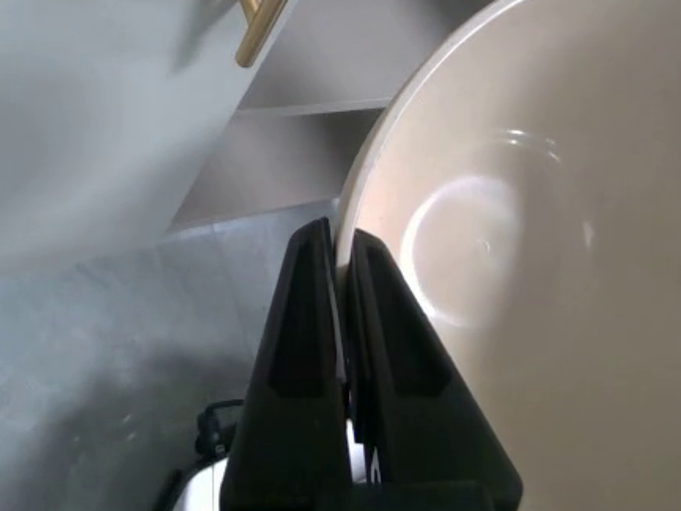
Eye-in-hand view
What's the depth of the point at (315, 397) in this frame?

Roughly 77 millimeters.

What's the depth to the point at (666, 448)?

Roughly 155 millimeters.

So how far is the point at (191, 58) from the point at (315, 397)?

Roughly 280 millimeters.

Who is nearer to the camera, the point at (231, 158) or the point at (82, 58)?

The point at (82, 58).

